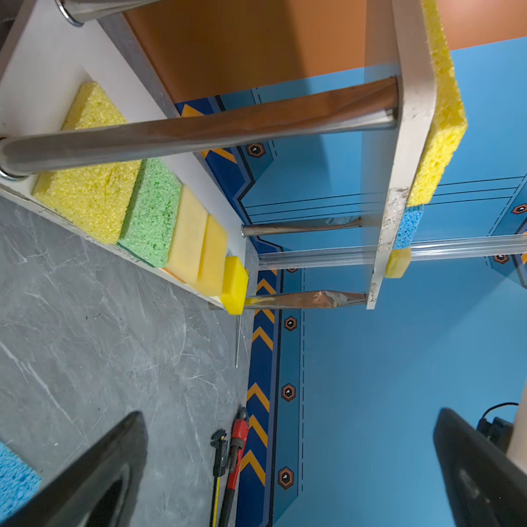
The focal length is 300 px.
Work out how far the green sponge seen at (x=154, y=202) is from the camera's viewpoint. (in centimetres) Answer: I'd say 34.8 centimetres.
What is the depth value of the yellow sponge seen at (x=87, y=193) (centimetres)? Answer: It's roughly 25.9 centimetres from the lens.
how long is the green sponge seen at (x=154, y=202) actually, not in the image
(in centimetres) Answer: Somewhere around 11.6 centimetres.
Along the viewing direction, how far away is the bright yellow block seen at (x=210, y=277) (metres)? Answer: That's 0.460 metres.
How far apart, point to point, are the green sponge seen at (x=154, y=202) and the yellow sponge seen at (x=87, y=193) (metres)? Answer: Just about 0.092 metres.
